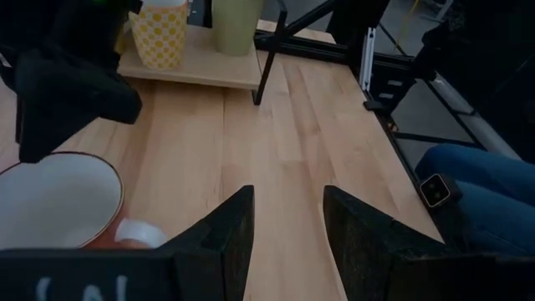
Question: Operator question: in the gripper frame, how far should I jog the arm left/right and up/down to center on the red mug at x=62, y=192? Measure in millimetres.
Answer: left by 184, then down by 52

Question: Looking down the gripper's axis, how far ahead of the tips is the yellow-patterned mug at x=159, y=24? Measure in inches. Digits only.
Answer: 13.1

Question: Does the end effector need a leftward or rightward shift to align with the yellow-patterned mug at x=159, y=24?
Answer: left

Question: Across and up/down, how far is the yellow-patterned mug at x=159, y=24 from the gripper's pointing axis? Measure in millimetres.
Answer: left by 171, then up by 98

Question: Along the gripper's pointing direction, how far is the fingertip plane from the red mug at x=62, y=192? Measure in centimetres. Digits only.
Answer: 10.2

